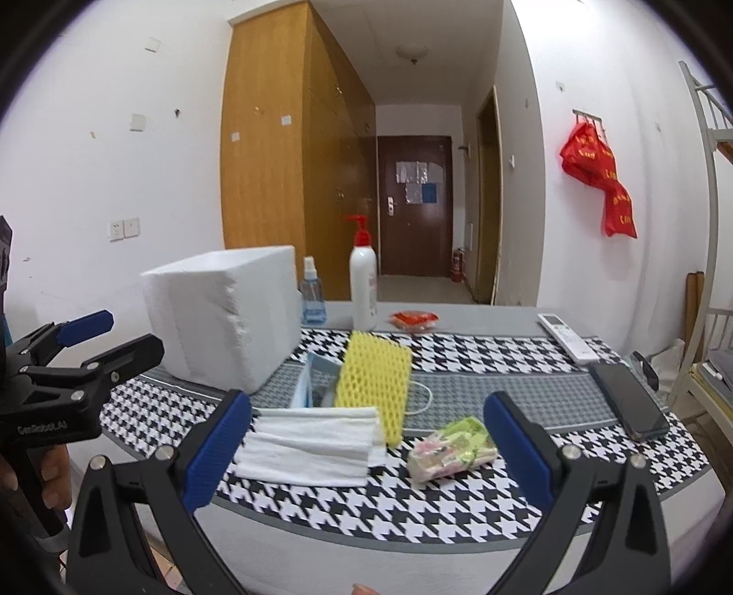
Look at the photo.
Input: I want the one farther from the camera, the remote near [566, 338] or the small blue spray bottle near [311, 301].
Output: The small blue spray bottle
Input: I want the one farther from the camera, the green-pink soft packet near [451, 450] or pixel [347, 70].
Output: Pixel [347, 70]
Input: I want the one farther from the camera, the white pump bottle near [363, 284] or the white foam box near [220, 315].
Output: The white pump bottle
Input: I want the one farther from the camera, the folded white towel near [311, 441] or pixel [299, 164].
Output: Pixel [299, 164]
Input: I want the one farther from the camera, pixel [347, 262] or the red packet near [414, 319].
Output: Pixel [347, 262]
